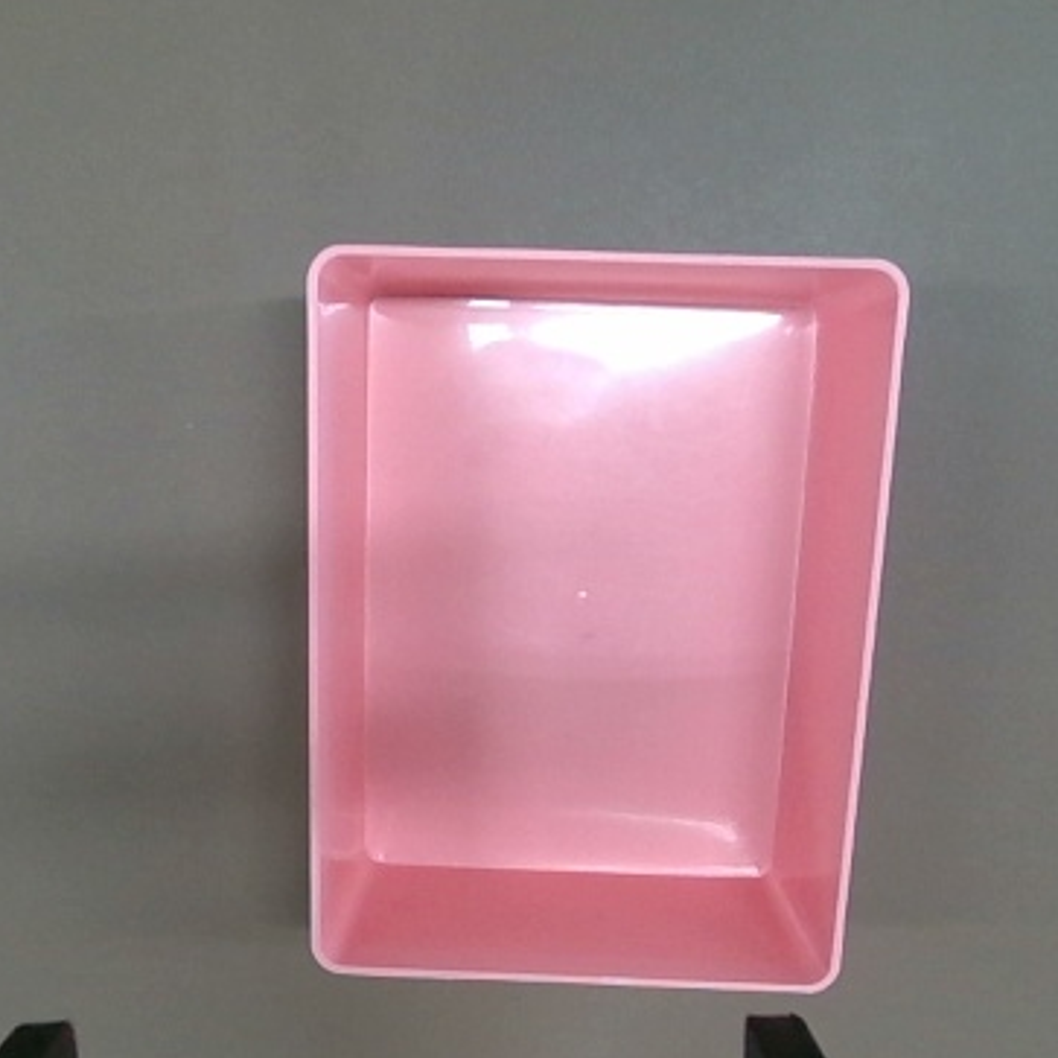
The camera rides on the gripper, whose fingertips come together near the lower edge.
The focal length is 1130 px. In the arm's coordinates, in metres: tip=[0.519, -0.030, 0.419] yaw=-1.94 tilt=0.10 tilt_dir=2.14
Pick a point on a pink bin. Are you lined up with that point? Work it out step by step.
Pink bin: at (584, 622)
Where the gripper would land: (508, 578)
Offset right in the image ~ 0.039 m
Offset up in the image ~ -0.023 m
Image right, in the arm's axes = (cos(yaw), sin(yaw)) = (cos(-1.94), sin(-1.94)) = (-0.361, -0.933)
Image up, in the arm's axes = (-sin(yaw), cos(yaw)) = (0.933, -0.361)
Move = offset right * image right + offset up * image up = 0.039 * (-0.361, -0.933) + (-0.023) * (0.933, -0.361) = (-0.036, -0.028) m
Target = tip + move = (0.519, -0.030) + (-0.036, -0.028) = (0.483, -0.058) m
Distance to move = sqrt((-0.036)**2 + (-0.028)**2) = 0.046 m
Lined up (within 0.02 m)? 0.046 >= 0.02, so no
